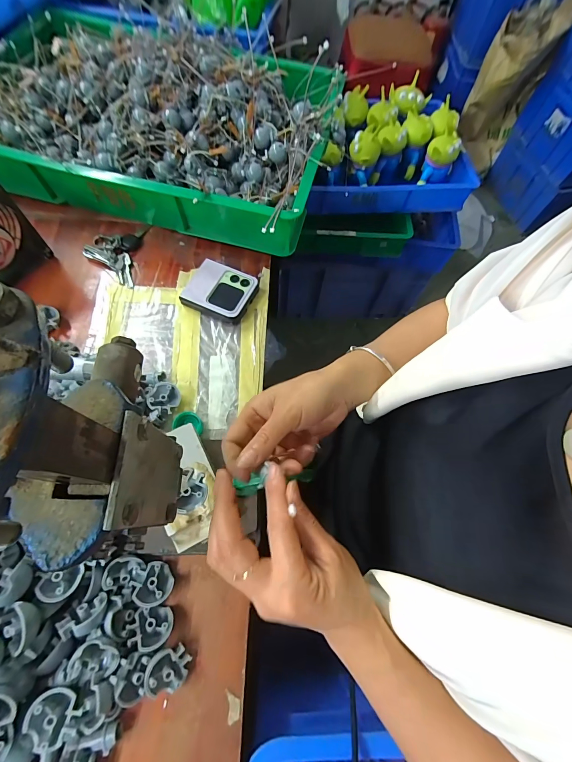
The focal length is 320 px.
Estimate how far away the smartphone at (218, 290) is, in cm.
43.9
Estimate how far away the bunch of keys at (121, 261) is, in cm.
46.6
